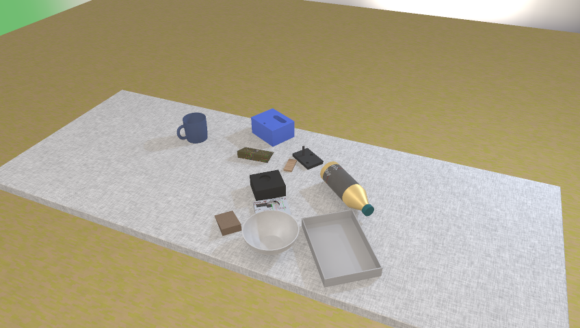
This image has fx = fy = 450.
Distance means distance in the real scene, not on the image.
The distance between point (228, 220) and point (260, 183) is 14 cm.
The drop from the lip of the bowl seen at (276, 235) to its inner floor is 5 cm.
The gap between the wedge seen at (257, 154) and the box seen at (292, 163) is 6 cm.
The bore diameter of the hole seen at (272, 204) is 4 cm.
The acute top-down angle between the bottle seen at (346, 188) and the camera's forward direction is 27°.
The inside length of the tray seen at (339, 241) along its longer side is 20 cm.
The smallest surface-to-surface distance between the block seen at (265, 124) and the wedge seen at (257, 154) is 3 cm.
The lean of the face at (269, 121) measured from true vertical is 89°.
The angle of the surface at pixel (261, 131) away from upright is 0°.
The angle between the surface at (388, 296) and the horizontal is 0°.
